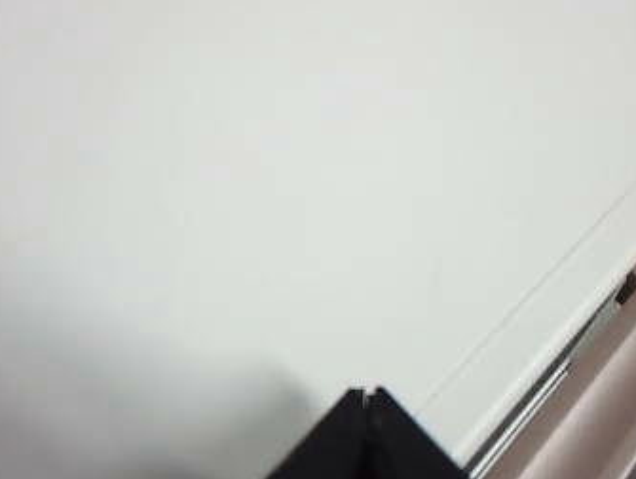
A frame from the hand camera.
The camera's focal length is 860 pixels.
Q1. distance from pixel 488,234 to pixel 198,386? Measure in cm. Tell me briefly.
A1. The vector from pixel 488,234 to pixel 198,386 has a length of 7.7 centimetres.

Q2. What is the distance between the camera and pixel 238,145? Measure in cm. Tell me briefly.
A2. From where the picture was taken, pixel 238,145 is about 20.2 centimetres away.

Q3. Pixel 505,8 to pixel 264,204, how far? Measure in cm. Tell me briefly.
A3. A straight line from pixel 505,8 to pixel 264,204 would be 10.9 centimetres long.

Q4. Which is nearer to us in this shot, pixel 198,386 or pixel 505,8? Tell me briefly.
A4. Comparing pixel 198,386 with pixel 505,8, the nearer to the camera is pixel 198,386.

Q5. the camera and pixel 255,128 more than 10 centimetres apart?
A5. yes

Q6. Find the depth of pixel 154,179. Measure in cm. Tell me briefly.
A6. The range from the camera to pixel 154,179 is 19.3 centimetres.

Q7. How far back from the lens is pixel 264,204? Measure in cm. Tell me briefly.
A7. The distance between the lens and pixel 264,204 is 19.3 centimetres.

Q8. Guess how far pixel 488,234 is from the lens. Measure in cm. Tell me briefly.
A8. In this image, the depth of pixel 488,234 is roughly 19.8 centimetres.

